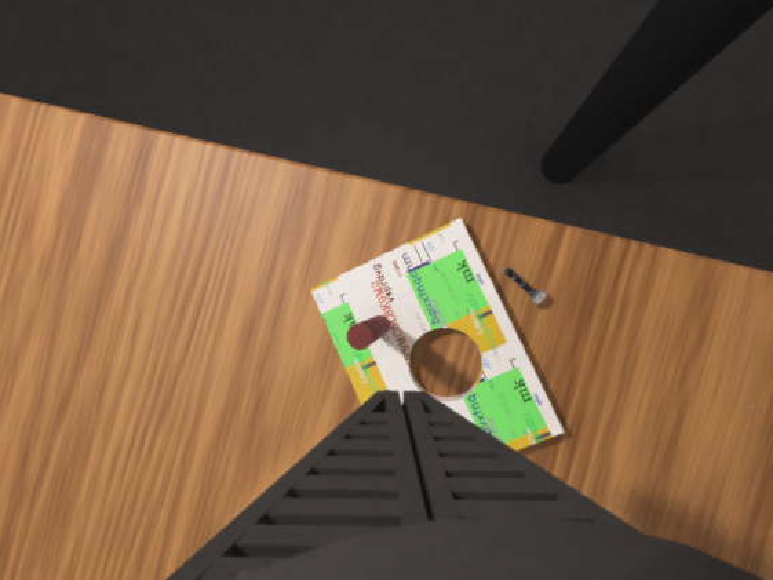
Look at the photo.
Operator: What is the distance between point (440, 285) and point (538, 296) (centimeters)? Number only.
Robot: 4.4
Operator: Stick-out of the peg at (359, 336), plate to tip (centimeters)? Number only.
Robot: 5.5
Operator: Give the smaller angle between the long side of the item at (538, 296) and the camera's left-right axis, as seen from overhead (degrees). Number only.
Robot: 42
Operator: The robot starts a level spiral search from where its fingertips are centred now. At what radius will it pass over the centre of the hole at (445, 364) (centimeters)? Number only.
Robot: 1.3
